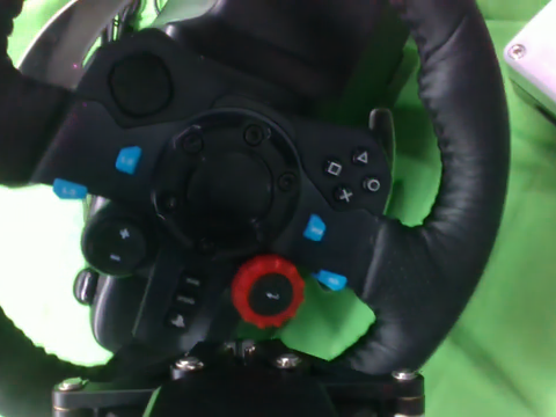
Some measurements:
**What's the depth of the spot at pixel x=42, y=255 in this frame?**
51.4 centimetres, roughly.

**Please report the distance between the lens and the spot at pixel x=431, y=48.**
23.7 centimetres.

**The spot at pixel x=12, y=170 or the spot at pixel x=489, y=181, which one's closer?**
The spot at pixel x=12, y=170 is in front.

